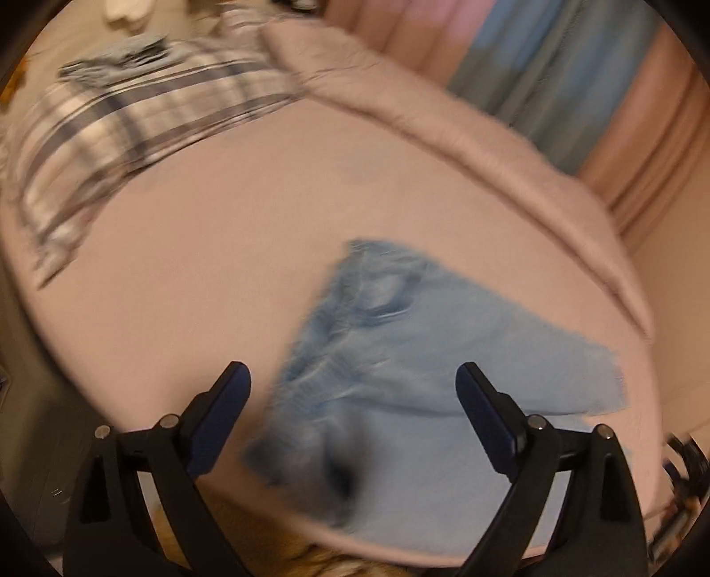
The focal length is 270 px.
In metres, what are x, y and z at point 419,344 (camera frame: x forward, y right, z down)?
(0.257, 0.061, 0.053)

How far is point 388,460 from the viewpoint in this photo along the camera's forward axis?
0.188 metres

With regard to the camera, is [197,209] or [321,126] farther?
[321,126]

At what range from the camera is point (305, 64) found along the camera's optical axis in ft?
1.817

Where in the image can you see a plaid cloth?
(133, 120)

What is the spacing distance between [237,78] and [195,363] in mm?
487

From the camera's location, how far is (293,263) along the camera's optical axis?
0.901ft

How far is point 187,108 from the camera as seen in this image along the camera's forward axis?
0.932ft

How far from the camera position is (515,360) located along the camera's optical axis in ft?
0.952

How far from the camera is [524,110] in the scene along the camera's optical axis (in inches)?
36.11

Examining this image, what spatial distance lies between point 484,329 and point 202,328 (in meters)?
0.301

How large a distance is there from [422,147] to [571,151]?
1.023 meters

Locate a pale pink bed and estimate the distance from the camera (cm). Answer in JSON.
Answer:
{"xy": [200, 266], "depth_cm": 23.8}

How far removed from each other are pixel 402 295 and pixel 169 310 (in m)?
0.229

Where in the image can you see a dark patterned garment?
(120,58)

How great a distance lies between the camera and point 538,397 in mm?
267

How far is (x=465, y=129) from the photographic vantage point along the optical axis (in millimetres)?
697

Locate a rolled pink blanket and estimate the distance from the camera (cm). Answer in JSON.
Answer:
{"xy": [444, 120], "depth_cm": 63.7}

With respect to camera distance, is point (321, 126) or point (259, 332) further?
point (321, 126)

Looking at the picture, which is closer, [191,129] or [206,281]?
[206,281]

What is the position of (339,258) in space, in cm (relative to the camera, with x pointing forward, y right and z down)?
(29.7, -1.9, -3.4)
